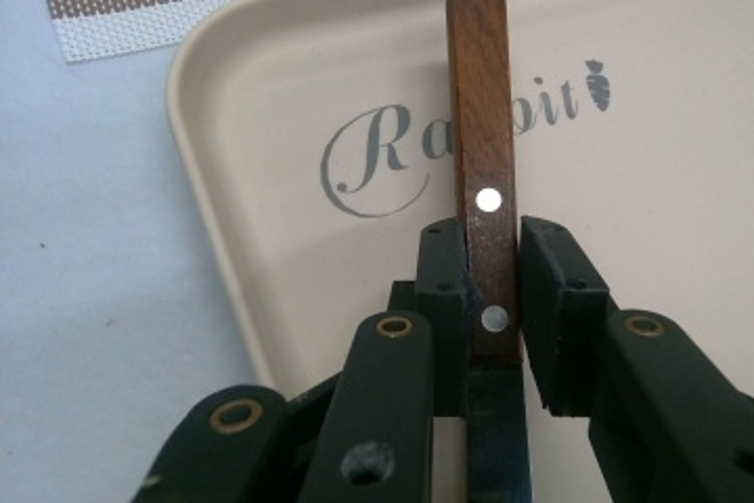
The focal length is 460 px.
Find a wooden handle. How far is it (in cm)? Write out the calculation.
Location: (495, 162)
Opposite edges: (457, 183), (513, 180)
Apparent size = sqrt((513 - 457)**2 + (183 - 180)**2) = 56 px
Physical size ~ 1.2 cm
Depth = focal length * physical size / apparent size = 460 * 1.2 / 56 = 9.9 cm
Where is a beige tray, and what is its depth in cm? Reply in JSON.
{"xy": [713, 183], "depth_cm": 14.9}
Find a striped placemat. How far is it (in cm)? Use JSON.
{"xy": [105, 28], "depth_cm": 12.7}
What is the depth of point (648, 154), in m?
0.147
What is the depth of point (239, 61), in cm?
12.5
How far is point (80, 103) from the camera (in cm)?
11.8
